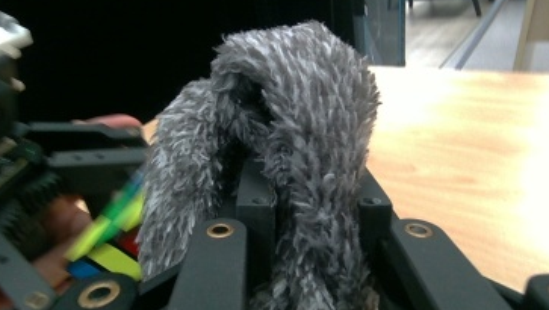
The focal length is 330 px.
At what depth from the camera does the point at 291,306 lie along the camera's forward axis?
0.076 meters

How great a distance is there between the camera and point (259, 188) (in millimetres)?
79

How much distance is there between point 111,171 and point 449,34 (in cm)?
283.1

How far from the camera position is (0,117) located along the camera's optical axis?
129mm

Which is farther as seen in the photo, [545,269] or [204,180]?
[545,269]

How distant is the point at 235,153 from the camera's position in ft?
0.309

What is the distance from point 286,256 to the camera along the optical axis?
0.258 ft

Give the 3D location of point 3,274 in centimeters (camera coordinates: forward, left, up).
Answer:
(11.0, 9.2, -4.1)

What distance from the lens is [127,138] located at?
17.1 cm

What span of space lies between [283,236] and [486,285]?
42mm

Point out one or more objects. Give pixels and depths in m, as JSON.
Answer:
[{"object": "cloth", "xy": [294, 129], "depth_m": 0.078}]

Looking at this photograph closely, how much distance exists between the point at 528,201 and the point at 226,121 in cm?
26.8

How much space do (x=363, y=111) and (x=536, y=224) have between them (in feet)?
0.755

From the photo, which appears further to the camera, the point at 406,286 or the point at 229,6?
the point at 229,6

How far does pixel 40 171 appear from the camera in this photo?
0.147m

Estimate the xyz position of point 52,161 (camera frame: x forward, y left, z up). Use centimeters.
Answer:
(15.0, 10.3, -0.3)

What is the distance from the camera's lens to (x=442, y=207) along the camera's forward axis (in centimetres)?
26.5

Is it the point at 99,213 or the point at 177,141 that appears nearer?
the point at 177,141
